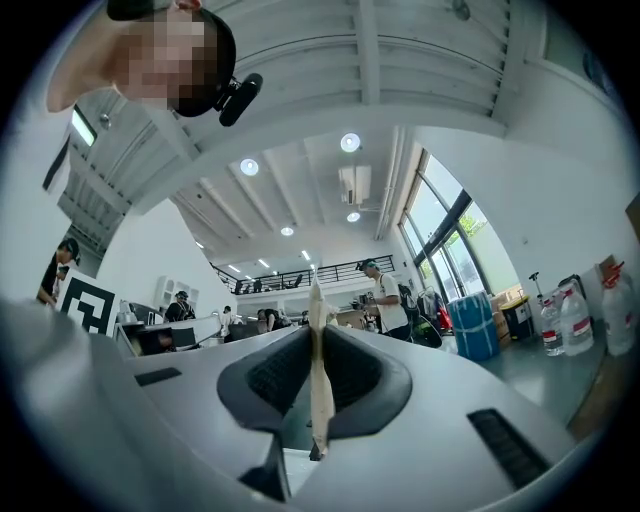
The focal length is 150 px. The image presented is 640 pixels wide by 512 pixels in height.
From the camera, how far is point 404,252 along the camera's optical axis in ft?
16.192

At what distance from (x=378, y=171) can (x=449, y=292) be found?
13.959 feet

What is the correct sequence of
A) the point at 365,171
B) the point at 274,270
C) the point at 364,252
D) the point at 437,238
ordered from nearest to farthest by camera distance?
the point at 437,238 < the point at 365,171 < the point at 364,252 < the point at 274,270

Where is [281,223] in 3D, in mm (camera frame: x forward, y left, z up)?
(7350, 1935, 1460)

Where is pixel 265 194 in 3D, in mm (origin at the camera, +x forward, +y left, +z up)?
(5828, 2261, 2407)

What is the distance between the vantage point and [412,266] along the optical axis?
4.666 m

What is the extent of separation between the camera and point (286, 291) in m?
6.535

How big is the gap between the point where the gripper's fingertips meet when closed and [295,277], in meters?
7.288

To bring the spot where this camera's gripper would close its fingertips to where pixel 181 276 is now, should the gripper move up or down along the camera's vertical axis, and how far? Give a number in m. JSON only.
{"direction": "down", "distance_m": 0.481}

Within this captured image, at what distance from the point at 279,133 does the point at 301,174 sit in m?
4.369

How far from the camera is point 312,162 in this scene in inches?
180.42

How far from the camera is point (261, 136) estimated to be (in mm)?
1102

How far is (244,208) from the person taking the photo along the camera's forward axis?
6.253m

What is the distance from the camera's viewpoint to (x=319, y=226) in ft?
24.048

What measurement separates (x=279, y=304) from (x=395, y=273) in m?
5.081

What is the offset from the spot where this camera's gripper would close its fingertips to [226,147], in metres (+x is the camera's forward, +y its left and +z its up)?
(1.014, 0.875, 1.044)

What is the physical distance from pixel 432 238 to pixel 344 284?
3.578 meters

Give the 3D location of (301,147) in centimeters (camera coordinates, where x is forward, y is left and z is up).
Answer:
(422.6, 59.5, 334.3)

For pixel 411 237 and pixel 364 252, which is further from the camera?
pixel 364 252

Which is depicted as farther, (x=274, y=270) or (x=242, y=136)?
(x=274, y=270)

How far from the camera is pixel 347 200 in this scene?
486.5 cm

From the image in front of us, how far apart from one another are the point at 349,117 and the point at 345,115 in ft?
0.132

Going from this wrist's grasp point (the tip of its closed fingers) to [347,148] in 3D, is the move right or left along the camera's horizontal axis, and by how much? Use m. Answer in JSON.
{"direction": "right", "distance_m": 0.720}

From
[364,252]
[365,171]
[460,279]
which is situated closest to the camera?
[460,279]

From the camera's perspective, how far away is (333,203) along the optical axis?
6.218 meters

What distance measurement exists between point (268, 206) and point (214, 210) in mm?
2465

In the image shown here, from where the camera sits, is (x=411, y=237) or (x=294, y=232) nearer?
(x=411, y=237)
